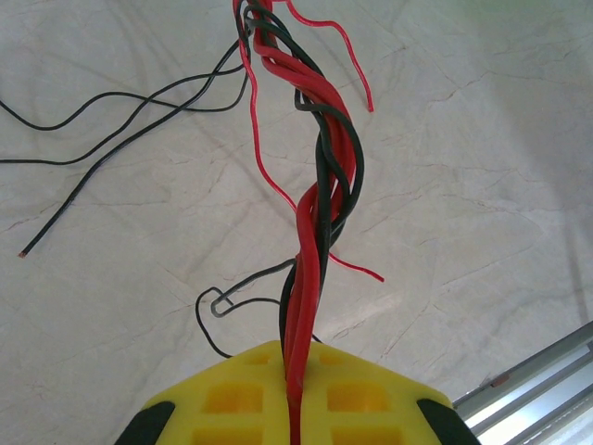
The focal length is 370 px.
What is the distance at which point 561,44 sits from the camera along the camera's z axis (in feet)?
1.070

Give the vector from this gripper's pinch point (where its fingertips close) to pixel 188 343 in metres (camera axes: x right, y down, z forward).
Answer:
(-0.065, 0.040, 0.135)

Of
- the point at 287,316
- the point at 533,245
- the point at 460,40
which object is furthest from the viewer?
the point at 533,245

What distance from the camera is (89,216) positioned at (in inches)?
8.32

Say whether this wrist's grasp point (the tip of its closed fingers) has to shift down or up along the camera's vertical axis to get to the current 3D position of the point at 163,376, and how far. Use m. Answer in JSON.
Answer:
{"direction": "down", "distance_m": 0.059}

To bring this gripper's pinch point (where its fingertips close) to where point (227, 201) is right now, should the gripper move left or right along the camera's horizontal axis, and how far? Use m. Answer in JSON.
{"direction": "left", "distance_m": 0.042}

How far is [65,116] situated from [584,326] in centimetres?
45.1

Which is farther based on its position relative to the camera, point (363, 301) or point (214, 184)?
point (363, 301)

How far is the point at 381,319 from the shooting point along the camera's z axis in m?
0.270

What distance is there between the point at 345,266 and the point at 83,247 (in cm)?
16.8

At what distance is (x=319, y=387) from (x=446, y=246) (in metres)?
0.250

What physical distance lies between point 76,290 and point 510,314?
1.078ft

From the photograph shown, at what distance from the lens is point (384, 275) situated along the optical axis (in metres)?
0.271

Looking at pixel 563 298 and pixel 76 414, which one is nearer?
pixel 76 414

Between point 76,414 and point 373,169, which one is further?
point 373,169

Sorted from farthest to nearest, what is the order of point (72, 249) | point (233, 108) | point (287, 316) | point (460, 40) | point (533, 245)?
point (533, 245)
point (460, 40)
point (233, 108)
point (72, 249)
point (287, 316)

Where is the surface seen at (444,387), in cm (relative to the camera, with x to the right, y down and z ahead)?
(12.2, 13.1, 28.7)

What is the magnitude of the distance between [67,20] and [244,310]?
7.95 inches

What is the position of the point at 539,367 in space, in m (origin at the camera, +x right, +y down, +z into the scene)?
(0.220, 0.127, 0.318)

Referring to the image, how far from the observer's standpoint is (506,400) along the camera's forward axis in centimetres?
30.6

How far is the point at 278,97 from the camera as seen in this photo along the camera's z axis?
0.246 metres

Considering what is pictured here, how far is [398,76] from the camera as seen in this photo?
0.274 m

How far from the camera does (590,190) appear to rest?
0.338 m

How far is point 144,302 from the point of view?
0.723ft

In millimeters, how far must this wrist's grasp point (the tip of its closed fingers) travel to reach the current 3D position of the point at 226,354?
157

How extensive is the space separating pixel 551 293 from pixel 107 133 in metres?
0.377

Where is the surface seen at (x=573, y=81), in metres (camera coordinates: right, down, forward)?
(0.259, -0.131, 0.331)
